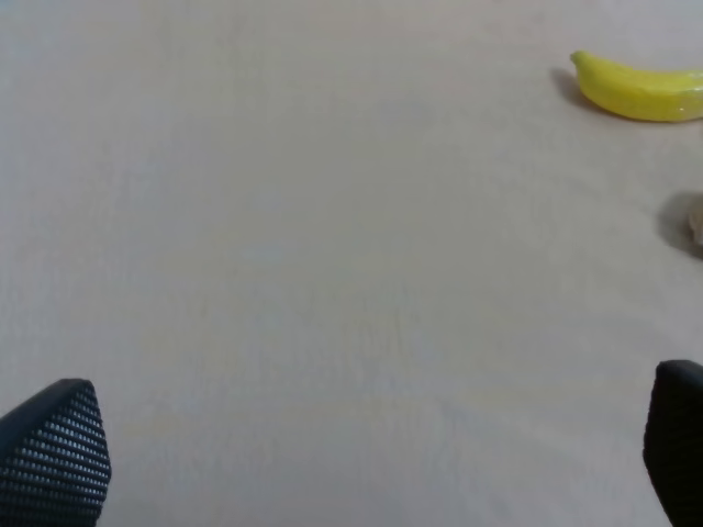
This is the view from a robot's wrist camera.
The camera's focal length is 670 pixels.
Q1. The point at (610,160): less than 25 centimeters from camera?
A1. No.

Q2. i need the depth for the point at (287,197)
Use centimeters. Roughly is fine. Digits only.
A2. 47

Q3. Give me the range from the camera to the point at (259,350). Use centimeters. Roughly is fine. Digits only.
A3. 40

